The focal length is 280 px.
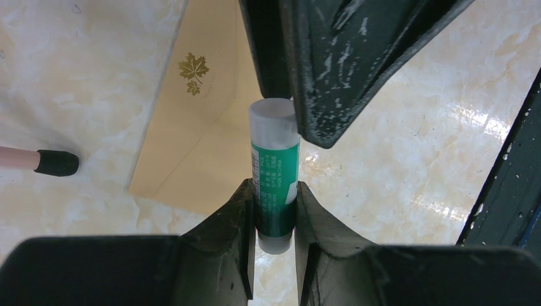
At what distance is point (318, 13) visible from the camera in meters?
0.063

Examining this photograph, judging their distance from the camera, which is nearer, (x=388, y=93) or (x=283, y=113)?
(x=283, y=113)

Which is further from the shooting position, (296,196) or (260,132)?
(296,196)

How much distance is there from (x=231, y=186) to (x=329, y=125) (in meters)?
0.174

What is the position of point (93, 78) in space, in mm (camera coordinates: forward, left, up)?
(218, 145, 60)

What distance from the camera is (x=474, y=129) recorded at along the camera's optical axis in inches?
10.49

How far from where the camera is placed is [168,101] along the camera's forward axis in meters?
0.225

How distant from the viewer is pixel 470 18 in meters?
0.248

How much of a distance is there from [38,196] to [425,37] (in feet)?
0.953

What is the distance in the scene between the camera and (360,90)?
8.0 centimetres

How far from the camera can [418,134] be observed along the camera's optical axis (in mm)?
260

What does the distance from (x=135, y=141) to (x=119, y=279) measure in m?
0.223

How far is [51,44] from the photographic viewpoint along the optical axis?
8.29 inches

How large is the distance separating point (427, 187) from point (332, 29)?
0.829ft

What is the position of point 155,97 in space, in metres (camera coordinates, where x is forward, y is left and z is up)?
(0.226, 0.098, 0.046)

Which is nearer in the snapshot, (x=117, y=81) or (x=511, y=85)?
(x=117, y=81)

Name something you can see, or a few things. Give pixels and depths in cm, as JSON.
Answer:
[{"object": "brown envelope", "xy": [192, 141], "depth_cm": 23.3}, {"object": "green glue stick", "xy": [275, 173], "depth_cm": 10.5}]

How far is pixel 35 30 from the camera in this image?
20.8 cm
